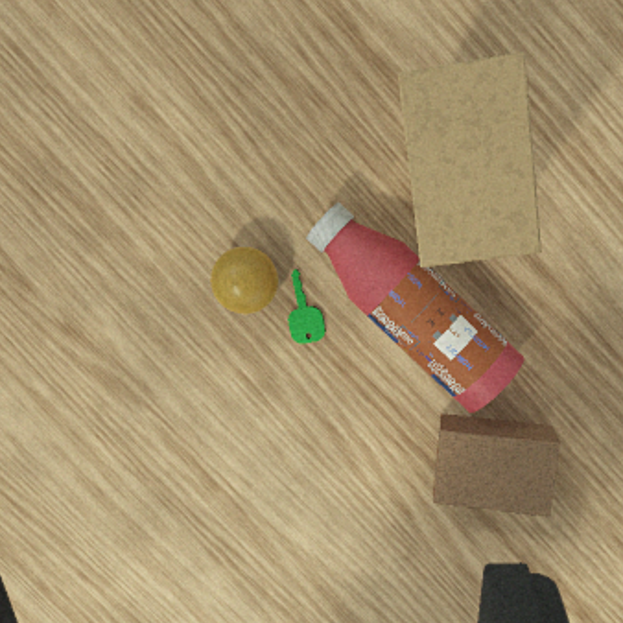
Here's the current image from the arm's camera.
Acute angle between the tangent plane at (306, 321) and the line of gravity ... 90 deg
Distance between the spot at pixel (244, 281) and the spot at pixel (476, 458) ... 7 inches
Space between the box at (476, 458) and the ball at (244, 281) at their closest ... 5 inches
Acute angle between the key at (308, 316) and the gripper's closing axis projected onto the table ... 80 deg
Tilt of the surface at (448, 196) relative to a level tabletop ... 0 deg
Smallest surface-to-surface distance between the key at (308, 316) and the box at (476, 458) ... 4 inches
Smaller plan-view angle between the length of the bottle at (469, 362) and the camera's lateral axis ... 42 deg
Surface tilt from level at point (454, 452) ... 0 deg
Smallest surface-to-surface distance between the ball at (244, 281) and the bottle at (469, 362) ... 1 inch
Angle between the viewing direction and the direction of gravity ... 13 deg
